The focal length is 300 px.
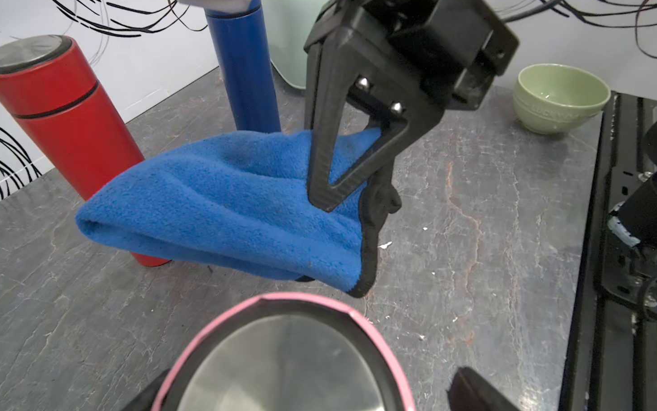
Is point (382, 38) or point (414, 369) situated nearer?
point (382, 38)

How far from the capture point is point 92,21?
486 millimetres

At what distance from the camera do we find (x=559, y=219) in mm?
381

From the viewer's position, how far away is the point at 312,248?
15.4cm

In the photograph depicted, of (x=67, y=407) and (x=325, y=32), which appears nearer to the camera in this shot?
(x=325, y=32)

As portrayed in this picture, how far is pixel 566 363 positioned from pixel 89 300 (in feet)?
1.613

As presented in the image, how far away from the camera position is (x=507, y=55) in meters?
0.128

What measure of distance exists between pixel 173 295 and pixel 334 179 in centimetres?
26.3

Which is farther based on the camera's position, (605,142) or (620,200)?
(605,142)

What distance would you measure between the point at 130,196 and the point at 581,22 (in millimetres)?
688

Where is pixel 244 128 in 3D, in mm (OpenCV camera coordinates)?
(-119, -100, 420)

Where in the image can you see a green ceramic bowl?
(559, 94)

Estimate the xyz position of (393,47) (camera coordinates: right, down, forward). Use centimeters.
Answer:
(2.9, -6.6, 13.7)

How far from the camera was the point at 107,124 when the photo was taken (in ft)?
0.804

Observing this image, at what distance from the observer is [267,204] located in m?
0.154

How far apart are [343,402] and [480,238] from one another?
0.343m

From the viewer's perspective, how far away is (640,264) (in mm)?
321

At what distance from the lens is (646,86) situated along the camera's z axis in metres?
0.524
